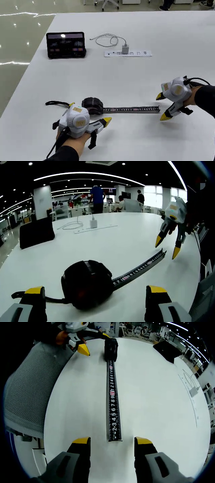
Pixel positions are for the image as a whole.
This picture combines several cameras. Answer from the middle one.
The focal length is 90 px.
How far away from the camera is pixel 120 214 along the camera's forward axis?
3.472 feet

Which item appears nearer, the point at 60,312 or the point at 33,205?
the point at 60,312

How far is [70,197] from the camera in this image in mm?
5276

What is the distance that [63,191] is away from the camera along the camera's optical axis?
495.6 centimetres

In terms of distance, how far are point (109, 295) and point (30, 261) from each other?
30.8 centimetres

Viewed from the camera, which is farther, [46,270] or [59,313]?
[46,270]

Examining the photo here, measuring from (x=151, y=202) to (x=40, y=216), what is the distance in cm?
754.1

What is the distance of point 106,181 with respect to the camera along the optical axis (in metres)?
5.377

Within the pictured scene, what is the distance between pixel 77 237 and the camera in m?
0.413

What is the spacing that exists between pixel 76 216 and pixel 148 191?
5.329m

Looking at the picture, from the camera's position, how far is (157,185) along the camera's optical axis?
13.469ft

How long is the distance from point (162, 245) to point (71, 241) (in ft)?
1.405

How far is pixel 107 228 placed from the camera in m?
0.543

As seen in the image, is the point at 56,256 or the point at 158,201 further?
the point at 158,201

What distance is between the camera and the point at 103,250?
0.998 ft

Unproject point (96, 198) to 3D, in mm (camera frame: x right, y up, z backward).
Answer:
(-349, 1492, -2666)

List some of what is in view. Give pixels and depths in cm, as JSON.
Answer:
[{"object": "case", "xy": [87, 283], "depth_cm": 10.1}]

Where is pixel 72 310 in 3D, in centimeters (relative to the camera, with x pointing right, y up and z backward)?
(-6.2, -13.1, -11.2)
